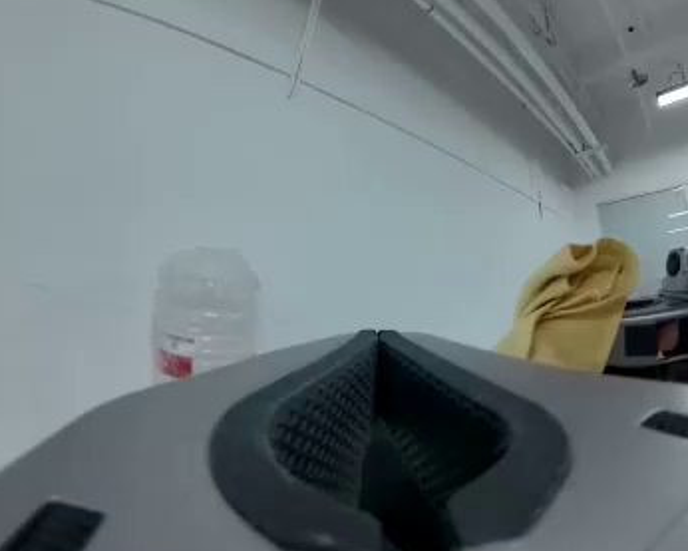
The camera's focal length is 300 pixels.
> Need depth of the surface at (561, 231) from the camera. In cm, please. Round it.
277 centimeters
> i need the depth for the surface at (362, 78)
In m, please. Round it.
1.23 meters
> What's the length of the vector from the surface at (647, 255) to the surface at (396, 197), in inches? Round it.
143 inches
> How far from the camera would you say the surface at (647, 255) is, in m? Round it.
2.66 meters
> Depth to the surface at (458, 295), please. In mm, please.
1598 millimeters
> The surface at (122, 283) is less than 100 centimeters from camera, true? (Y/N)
Y
